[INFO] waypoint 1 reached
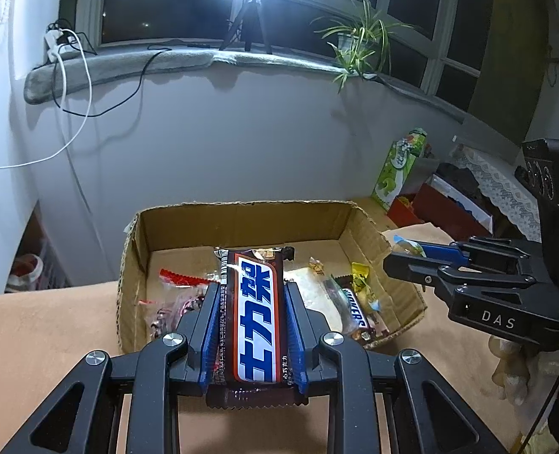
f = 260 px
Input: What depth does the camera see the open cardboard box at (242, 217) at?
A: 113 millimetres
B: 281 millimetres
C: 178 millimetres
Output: B: 281 millimetres
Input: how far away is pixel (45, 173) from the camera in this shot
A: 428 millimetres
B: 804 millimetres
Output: A: 428 millimetres
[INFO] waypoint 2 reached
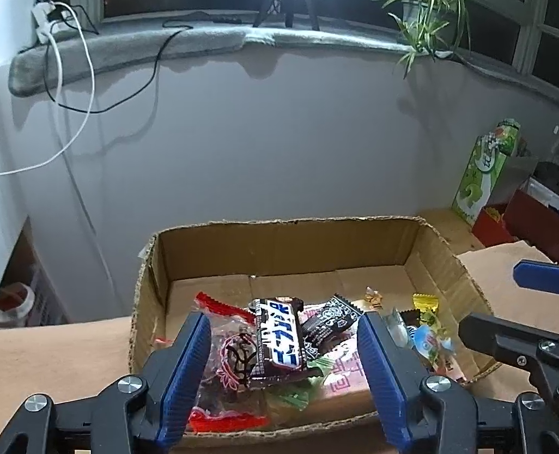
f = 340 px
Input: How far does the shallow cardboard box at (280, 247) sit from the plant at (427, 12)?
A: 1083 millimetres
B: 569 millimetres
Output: B: 569 millimetres
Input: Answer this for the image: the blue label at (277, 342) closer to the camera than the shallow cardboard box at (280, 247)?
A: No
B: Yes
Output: B: Yes
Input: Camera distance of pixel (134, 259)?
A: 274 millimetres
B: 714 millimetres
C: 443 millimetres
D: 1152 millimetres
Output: B: 714 millimetres
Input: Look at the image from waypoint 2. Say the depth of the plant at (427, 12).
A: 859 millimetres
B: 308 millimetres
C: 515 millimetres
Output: C: 515 millimetres
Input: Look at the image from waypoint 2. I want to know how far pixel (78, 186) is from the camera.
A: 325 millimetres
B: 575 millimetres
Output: B: 575 millimetres
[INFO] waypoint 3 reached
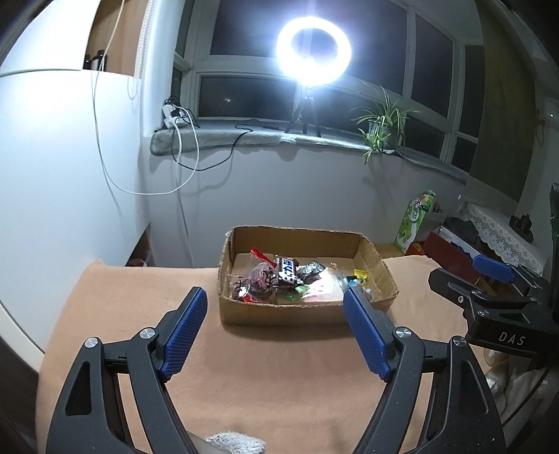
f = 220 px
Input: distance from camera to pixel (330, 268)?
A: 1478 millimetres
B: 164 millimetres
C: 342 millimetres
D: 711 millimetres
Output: C: 342 millimetres
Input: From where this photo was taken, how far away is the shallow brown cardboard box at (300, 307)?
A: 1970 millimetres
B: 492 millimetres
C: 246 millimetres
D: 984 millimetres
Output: C: 246 millimetres
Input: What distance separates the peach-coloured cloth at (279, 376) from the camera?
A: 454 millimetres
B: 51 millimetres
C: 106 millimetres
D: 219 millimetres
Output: D: 219 millimetres
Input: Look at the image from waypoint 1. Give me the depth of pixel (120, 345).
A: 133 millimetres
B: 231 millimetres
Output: A: 133 millimetres
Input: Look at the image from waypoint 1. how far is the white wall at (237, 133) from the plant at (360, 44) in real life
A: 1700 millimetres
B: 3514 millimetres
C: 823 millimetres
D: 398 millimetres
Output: D: 398 millimetres
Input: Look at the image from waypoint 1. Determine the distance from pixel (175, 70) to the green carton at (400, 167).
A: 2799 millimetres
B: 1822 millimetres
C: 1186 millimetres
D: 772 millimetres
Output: D: 772 millimetres
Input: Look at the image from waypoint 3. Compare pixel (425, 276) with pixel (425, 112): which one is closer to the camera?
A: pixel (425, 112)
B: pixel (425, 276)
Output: B: pixel (425, 276)
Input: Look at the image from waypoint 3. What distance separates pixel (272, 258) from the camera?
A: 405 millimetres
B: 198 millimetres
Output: A: 405 millimetres
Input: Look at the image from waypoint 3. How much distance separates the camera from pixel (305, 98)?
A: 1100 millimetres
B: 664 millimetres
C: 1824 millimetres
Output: B: 664 millimetres
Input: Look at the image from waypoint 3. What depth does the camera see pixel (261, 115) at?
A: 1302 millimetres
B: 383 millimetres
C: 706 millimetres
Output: A: 1302 millimetres
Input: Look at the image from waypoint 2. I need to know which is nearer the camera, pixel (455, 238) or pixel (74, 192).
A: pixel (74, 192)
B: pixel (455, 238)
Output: A: pixel (74, 192)
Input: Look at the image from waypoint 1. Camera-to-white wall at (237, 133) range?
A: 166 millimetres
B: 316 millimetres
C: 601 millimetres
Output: C: 601 millimetres
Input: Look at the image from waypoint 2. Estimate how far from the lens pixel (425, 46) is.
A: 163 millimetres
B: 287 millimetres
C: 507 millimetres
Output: C: 507 millimetres
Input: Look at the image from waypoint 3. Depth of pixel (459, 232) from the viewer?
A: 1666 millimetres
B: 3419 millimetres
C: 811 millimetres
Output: C: 811 millimetres
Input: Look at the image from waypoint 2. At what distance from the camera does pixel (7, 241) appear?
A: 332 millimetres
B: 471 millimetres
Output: B: 471 millimetres
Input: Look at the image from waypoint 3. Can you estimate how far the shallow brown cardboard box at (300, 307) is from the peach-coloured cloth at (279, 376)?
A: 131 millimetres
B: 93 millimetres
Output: B: 93 millimetres
